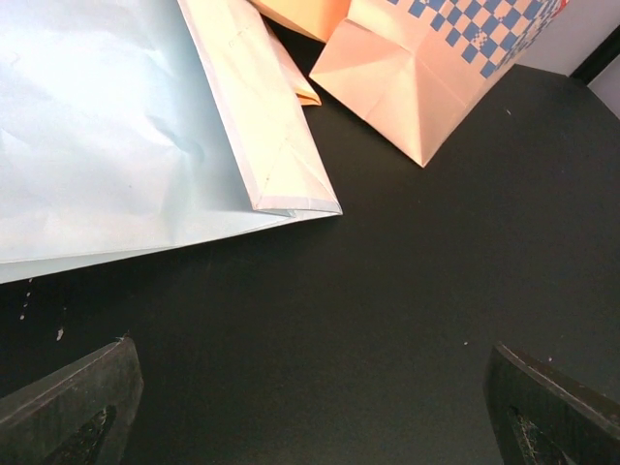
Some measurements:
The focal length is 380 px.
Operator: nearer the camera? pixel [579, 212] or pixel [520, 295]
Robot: pixel [520, 295]
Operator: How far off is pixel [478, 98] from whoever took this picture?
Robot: 33.9 centimetres
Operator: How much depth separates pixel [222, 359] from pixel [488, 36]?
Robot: 8.5 centimetres
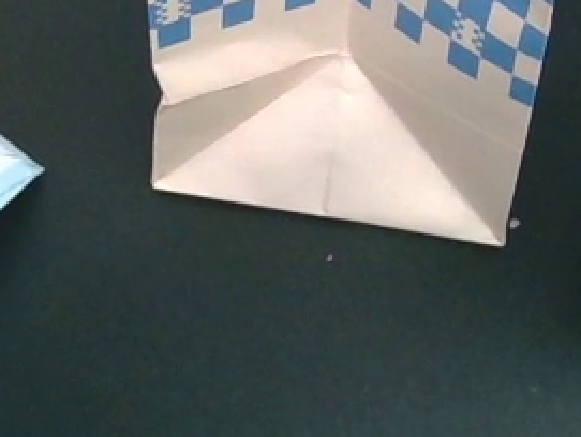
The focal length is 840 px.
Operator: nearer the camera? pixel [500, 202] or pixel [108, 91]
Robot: pixel [500, 202]
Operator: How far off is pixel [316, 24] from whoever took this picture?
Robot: 30.4 centimetres
